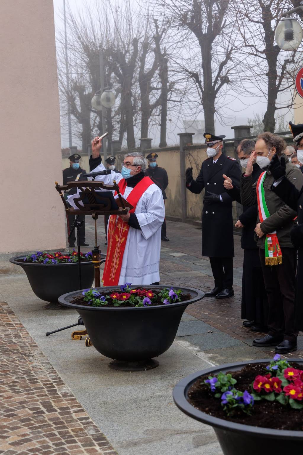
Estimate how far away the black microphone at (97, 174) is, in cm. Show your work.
Opposite edges: (83, 176), (111, 171)
Real size across the view ~ 27.9 cm
Apparent size = sqrt((111 - 83)**2 + (176 - 171)**2) = 28 px
Focal length ~ 590 px
Distance from the camera = focal length * real size / apparent size = 590 * 27.9 / 28 = 587.9 cm
